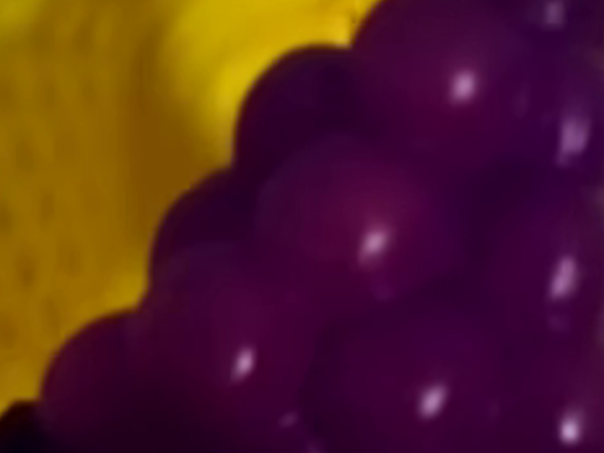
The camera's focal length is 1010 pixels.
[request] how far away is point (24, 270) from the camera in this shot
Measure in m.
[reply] Approximately 0.247 m.
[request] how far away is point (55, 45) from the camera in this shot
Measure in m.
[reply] Approximately 0.239 m.
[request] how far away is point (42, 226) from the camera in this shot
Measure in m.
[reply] Approximately 0.254 m.
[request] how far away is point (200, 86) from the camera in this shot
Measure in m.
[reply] Approximately 0.304 m.
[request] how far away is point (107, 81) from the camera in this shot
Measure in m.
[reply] Approximately 0.277 m.
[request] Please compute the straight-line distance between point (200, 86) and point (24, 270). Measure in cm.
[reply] Approximately 8.8 cm.
